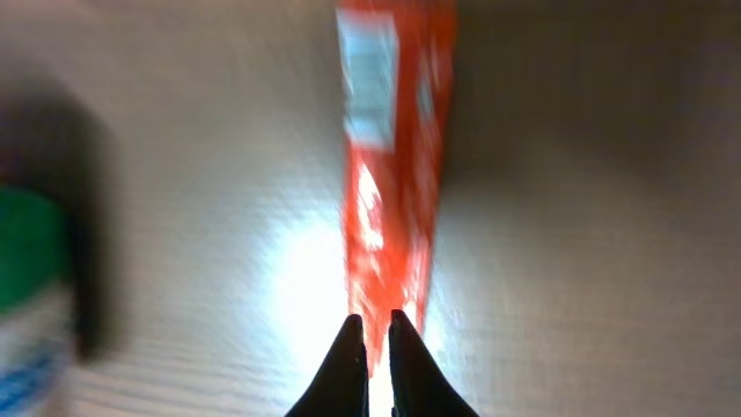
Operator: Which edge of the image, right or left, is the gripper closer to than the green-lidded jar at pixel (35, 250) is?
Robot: Right.
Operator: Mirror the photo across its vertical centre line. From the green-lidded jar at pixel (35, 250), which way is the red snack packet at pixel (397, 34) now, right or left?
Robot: Left.
